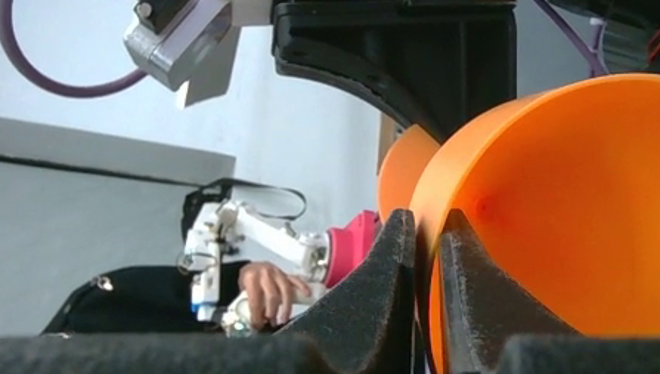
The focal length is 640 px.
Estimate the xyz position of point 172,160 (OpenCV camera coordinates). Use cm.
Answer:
(-63.5, -11.4, 278.1)

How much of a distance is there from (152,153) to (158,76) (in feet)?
8.33

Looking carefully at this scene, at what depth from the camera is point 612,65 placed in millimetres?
569

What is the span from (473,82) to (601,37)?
1.264 feet

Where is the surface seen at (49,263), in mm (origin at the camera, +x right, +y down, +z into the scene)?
(-1086, 296, 2756)

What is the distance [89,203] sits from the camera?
2.84 m

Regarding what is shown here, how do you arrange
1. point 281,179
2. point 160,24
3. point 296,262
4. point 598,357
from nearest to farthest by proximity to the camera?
point 598,357 < point 160,24 < point 296,262 < point 281,179

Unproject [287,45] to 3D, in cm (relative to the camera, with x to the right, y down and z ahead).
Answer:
(-1.6, -5.6, 25.7)

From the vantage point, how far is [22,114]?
259.8cm

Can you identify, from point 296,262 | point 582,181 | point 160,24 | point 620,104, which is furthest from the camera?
point 296,262

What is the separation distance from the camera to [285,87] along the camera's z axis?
2.95 meters

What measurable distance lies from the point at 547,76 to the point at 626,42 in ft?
0.51

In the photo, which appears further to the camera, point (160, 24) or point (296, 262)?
point (296, 262)

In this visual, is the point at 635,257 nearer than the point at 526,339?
No

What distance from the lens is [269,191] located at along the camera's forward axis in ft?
9.27

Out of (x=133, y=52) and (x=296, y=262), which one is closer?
(x=133, y=52)

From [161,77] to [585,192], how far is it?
0.19 m

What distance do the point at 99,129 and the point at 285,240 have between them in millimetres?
1736

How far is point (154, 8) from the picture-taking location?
256 millimetres

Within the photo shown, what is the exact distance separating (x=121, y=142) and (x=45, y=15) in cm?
57.2

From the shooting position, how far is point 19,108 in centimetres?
259.9

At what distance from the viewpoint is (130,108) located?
8.913 ft

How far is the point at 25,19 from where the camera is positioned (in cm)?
264.5
